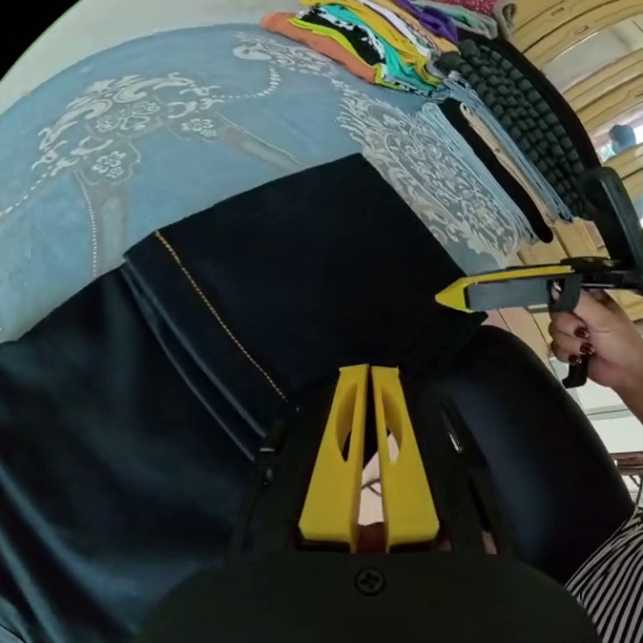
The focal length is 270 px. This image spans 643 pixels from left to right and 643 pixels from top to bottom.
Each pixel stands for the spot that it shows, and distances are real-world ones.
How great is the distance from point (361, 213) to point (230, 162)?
0.149m

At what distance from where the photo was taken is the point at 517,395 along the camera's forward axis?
8.35 inches

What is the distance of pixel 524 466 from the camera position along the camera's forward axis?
0.174 meters

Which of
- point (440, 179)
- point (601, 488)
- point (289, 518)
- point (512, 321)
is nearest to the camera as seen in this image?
point (289, 518)

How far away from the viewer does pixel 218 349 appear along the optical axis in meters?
0.164

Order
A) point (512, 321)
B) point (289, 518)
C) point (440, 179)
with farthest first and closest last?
point (512, 321), point (440, 179), point (289, 518)

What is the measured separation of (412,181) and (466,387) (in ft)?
0.968

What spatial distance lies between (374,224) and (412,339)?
0.112m

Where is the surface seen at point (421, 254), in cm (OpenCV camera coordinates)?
(9.3, -6.8, 24.6)

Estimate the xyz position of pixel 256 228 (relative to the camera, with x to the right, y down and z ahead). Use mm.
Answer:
(-51, -72, 204)

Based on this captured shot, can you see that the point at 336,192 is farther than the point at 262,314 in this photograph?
Yes

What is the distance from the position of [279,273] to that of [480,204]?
412 mm

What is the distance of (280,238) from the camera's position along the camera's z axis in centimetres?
20.8

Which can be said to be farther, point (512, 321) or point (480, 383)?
point (512, 321)

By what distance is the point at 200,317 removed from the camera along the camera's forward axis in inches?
6.56

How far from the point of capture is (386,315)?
21.1 centimetres

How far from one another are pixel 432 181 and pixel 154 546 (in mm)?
516

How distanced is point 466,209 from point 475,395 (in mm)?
312

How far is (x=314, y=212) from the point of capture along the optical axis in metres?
0.227

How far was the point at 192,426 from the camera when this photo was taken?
15.0 centimetres

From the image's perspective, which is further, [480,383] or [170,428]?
[480,383]

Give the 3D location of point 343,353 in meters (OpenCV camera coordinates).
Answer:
(0.016, 0.022, 0.189)

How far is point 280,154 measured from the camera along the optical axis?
0.931ft
